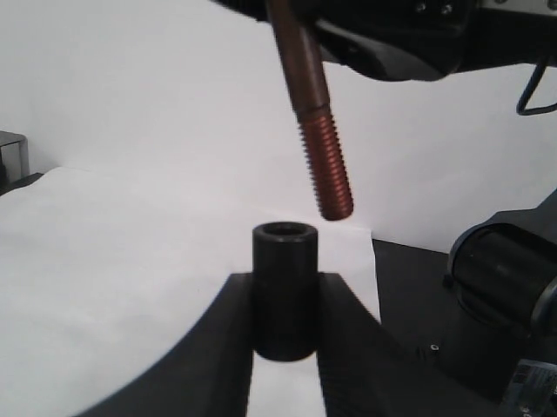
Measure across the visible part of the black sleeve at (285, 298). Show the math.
Physical span: about 3.6 cm
Edge pixels: (285, 221), (285, 360)
Span in pixels = 360 - 221 = 139 px
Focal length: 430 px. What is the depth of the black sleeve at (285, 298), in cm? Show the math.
Depth = focal length * physical span / span in pixels = 430 * 3.6 / 139 = 11.1 cm
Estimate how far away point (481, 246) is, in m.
0.39
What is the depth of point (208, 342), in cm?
8.1
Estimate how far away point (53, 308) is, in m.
0.45
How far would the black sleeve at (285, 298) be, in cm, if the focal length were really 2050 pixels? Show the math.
Depth = focal length * physical span / span in pixels = 2050 * 3.6 / 139 = 53.1 cm
